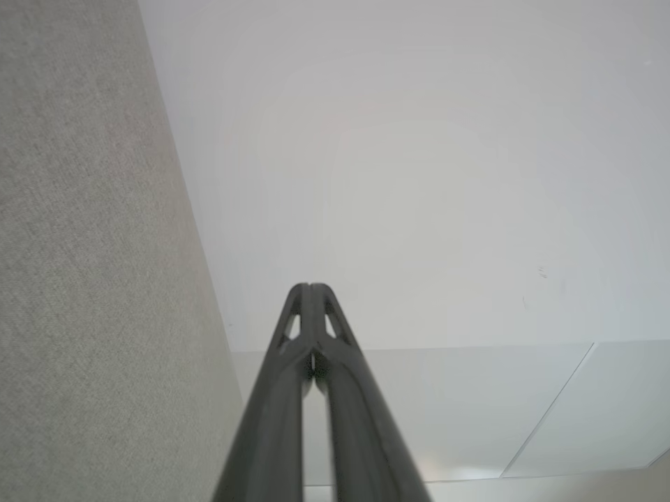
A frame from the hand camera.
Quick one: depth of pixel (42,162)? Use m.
0.154 meters
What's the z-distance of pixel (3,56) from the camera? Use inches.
5.2 inches
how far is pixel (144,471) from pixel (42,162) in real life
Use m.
0.218 meters
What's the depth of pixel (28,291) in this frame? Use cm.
14.6 centimeters
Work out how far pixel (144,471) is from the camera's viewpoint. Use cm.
23.4 centimeters
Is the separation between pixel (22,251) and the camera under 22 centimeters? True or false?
true
